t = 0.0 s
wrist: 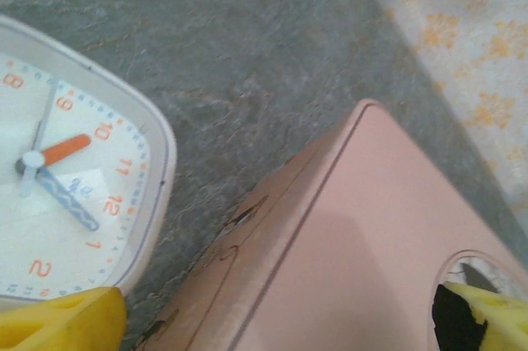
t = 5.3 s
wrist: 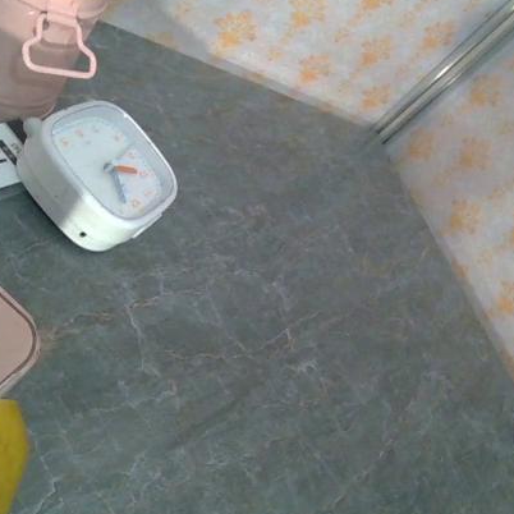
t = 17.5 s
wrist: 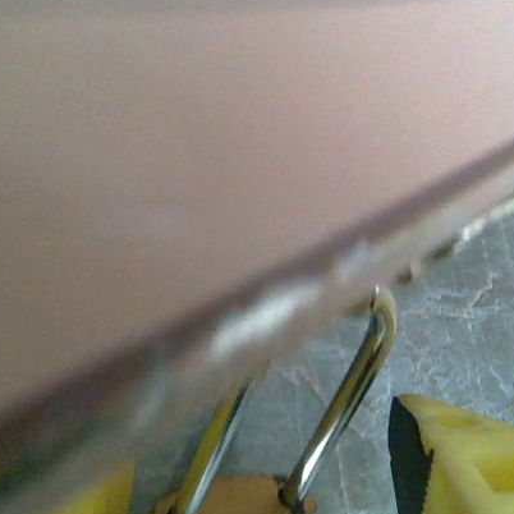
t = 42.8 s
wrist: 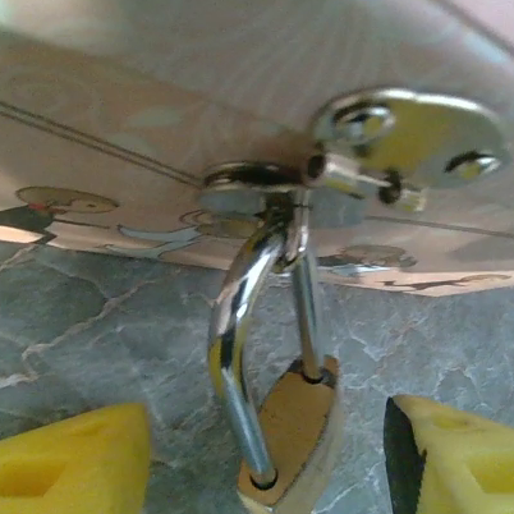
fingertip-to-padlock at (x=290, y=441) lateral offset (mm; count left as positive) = -4
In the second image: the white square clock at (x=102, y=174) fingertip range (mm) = 270
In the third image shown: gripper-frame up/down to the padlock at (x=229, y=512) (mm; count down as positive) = 7
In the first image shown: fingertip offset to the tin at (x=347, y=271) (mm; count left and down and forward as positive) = (-21, -1, 11)
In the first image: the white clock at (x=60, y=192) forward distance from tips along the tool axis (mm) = 28
